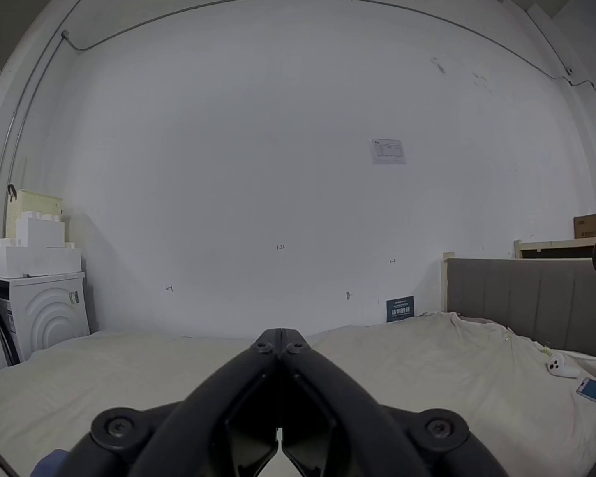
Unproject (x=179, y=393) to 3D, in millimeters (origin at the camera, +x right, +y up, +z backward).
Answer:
(-354, -487, -557)

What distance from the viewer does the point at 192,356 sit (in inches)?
33.18

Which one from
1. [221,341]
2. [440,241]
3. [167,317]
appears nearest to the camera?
[221,341]

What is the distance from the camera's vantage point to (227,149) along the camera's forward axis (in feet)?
3.993

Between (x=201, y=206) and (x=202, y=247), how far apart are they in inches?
8.90

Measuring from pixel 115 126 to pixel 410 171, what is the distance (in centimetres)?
200.8

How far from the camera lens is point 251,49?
1.266m

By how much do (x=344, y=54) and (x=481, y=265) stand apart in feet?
5.144

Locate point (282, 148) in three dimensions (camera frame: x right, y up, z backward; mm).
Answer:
(-79, 502, -1236)

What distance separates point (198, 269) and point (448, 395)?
1.214 meters

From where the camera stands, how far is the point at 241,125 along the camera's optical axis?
123.0 cm

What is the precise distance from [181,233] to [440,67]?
90.98 inches

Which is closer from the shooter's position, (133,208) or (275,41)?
(133,208)

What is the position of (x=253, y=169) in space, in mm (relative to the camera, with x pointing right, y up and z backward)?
(-239, 377, -1220)

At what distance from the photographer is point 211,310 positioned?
116.2cm

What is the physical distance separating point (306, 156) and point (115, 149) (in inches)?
50.72

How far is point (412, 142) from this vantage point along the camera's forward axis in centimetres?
128.3

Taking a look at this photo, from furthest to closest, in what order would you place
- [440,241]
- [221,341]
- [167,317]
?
1. [440,241]
2. [167,317]
3. [221,341]

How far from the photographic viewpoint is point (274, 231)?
1208mm

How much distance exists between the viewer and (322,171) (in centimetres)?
124.1

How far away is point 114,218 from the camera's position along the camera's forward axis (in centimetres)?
115.1

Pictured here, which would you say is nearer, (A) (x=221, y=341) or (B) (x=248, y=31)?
(A) (x=221, y=341)

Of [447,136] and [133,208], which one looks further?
[447,136]
